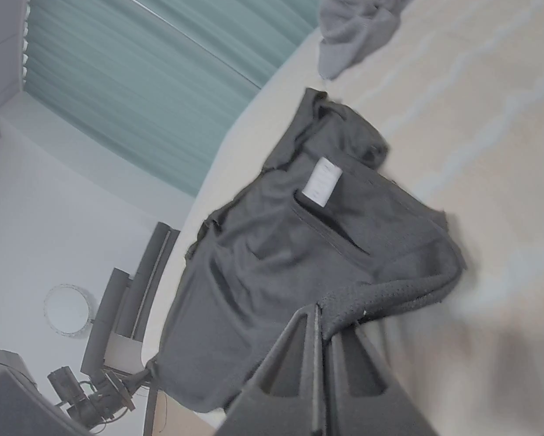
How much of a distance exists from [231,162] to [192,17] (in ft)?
4.29

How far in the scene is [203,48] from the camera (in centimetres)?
138.6

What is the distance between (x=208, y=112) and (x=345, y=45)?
1.80m

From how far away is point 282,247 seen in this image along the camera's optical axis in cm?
23.2

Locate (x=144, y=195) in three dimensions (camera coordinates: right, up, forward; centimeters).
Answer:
(-140.5, 21.9, 238.7)

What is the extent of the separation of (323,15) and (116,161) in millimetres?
2692

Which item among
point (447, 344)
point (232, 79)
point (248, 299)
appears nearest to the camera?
point (447, 344)

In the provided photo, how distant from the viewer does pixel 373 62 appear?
0.25 metres

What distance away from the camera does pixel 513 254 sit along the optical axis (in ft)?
0.23

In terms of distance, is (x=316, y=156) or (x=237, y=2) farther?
(x=237, y=2)

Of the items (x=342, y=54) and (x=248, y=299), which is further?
(x=342, y=54)

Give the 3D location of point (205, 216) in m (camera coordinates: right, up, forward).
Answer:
(-0.204, 0.002, 0.704)

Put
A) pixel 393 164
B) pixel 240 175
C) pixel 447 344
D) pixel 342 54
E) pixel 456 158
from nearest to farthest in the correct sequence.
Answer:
pixel 447 344 → pixel 456 158 → pixel 393 164 → pixel 342 54 → pixel 240 175

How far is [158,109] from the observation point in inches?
73.04

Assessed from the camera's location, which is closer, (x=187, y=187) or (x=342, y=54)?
(x=342, y=54)

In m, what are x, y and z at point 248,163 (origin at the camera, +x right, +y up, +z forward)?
(-0.059, 0.133, 0.552)

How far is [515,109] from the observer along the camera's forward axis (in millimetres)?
78

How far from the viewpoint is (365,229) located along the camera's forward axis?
0.16 m

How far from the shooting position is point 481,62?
0.341 ft

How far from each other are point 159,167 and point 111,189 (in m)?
0.57

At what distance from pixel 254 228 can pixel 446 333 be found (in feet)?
0.86

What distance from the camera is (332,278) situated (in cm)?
16.2
